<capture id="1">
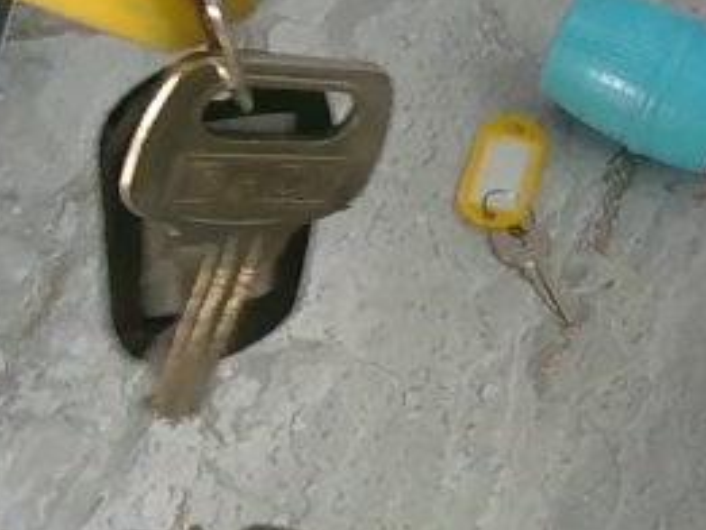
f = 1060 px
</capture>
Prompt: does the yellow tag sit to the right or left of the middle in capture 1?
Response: right

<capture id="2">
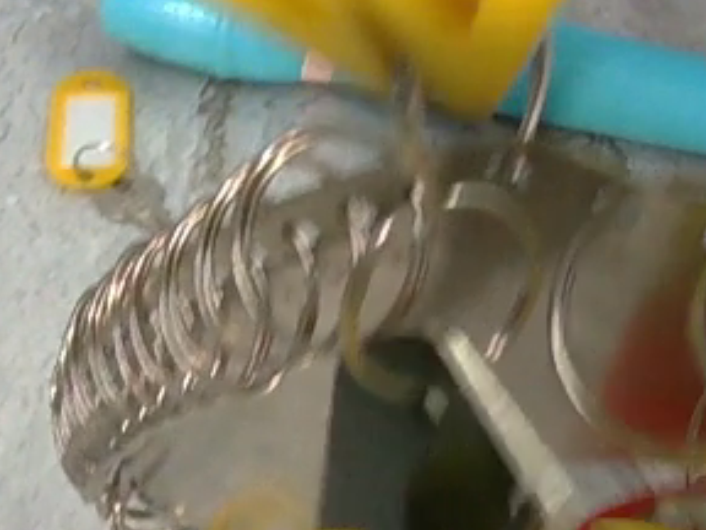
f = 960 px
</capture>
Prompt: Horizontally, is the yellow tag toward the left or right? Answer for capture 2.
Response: left

